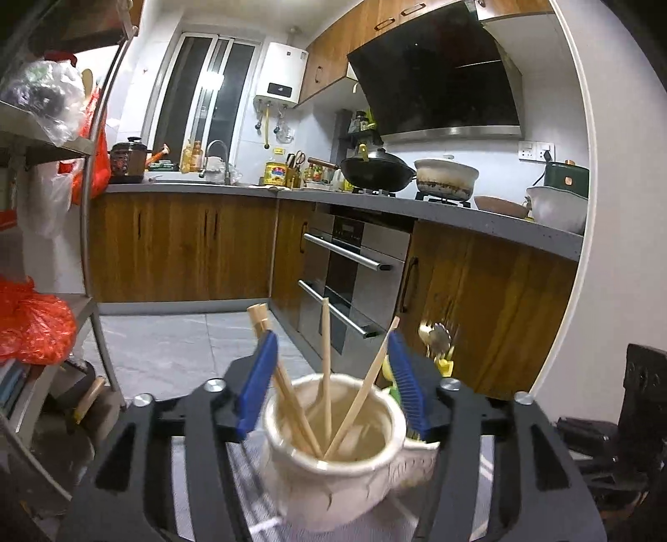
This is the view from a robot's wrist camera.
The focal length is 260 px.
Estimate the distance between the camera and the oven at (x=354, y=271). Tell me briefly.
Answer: 84.6 centimeters from the camera.
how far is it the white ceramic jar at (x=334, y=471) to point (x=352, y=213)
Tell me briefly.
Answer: I get 85.1 centimeters.
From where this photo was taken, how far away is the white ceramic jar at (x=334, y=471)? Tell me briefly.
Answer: 9.7 centimeters, roughly.
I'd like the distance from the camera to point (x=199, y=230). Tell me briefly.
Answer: Looks like 130.1 centimeters.
